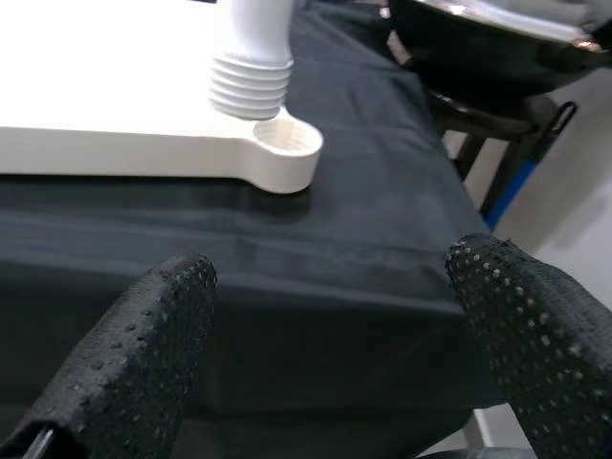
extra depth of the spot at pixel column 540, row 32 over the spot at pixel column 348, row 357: 5.5 inches
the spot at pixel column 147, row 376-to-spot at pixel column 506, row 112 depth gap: 17.8 inches
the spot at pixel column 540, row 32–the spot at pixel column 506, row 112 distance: 5.0 inches
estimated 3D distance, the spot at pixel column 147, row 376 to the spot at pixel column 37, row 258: 7.2 inches
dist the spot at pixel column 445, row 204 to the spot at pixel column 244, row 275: 6.5 inches
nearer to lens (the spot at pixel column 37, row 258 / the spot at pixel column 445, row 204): The spot at pixel column 37, row 258
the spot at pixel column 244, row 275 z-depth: 8.6 inches
